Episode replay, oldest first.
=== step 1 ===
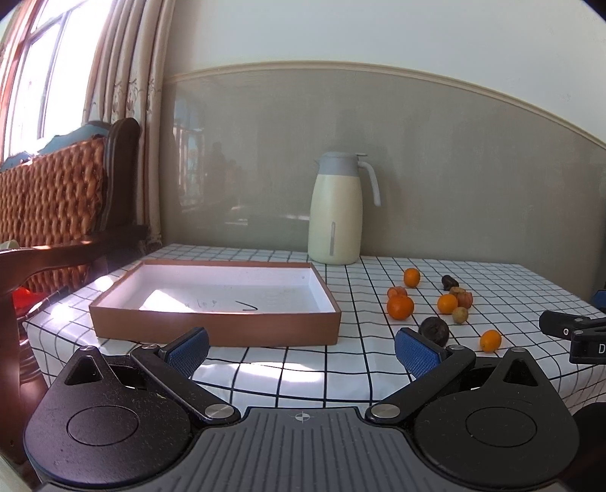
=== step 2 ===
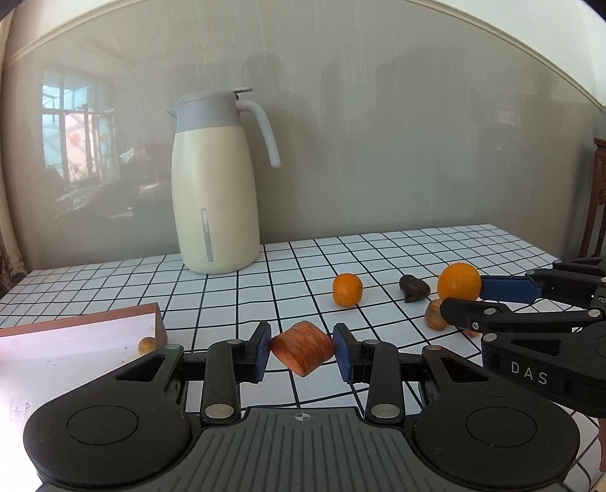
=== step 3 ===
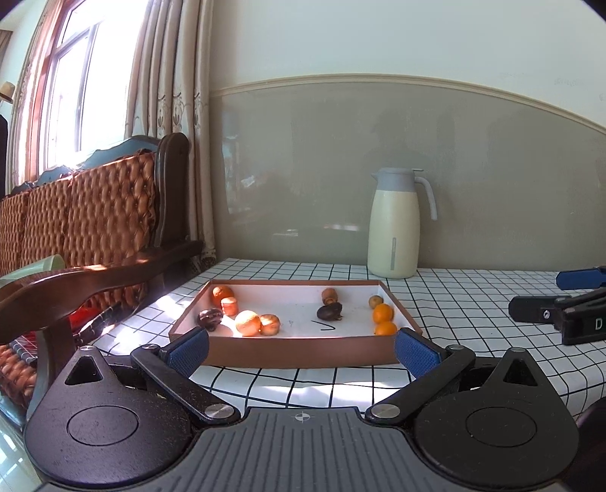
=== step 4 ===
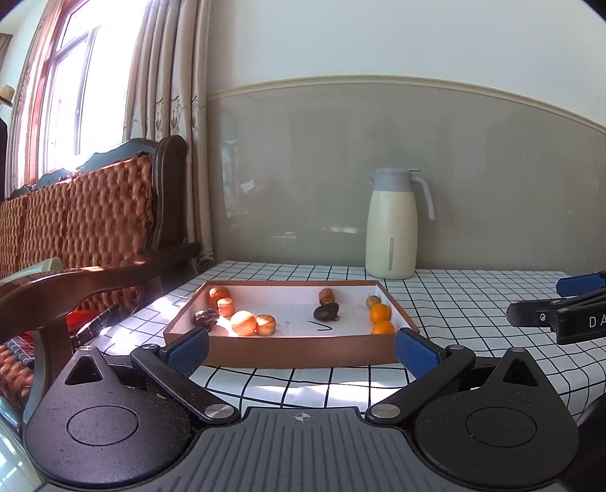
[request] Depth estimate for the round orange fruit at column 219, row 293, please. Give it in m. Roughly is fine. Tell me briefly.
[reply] Depth: 0.50 m.
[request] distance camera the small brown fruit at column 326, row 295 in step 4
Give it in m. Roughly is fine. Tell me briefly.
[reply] The depth is 0.52 m.
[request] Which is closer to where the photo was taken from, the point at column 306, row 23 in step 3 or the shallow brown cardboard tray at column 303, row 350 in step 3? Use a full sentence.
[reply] That would be the shallow brown cardboard tray at column 303, row 350 in step 3.
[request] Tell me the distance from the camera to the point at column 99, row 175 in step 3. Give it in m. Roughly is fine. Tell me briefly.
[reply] 0.75 m from the camera.
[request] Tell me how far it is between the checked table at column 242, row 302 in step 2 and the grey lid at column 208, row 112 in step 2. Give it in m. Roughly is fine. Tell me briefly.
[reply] Around 0.26 m, point to point.
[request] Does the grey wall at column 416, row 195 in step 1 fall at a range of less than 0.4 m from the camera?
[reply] no
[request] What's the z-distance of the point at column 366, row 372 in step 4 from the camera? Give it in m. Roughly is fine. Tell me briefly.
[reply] I'd say 0.33 m.
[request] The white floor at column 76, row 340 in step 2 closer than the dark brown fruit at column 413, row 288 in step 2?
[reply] yes
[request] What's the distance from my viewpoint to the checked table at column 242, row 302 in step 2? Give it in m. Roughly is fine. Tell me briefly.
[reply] It's roughly 0.35 m from the lens.
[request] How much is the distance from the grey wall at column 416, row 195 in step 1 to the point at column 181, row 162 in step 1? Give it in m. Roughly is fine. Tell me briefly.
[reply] Looks like 0.72 m.
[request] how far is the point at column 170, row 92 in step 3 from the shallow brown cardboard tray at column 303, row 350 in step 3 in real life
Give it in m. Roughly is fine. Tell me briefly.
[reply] Around 0.90 m, point to point.
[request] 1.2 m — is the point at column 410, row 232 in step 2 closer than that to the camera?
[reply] yes
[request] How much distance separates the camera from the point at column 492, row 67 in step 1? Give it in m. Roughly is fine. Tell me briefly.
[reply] Roughly 0.63 m.
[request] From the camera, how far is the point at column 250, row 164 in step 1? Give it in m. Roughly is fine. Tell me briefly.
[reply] Close to 0.78 m.
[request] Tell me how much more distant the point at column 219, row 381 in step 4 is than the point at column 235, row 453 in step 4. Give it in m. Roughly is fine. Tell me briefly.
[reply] It's 0.26 m deeper.
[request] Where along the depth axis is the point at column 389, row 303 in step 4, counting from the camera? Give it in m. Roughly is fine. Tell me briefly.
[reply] Roughly 0.45 m.
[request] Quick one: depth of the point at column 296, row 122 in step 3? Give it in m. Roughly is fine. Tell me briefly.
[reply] Around 0.77 m.
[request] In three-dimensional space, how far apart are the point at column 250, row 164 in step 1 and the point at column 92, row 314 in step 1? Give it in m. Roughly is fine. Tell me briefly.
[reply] It's about 0.61 m.
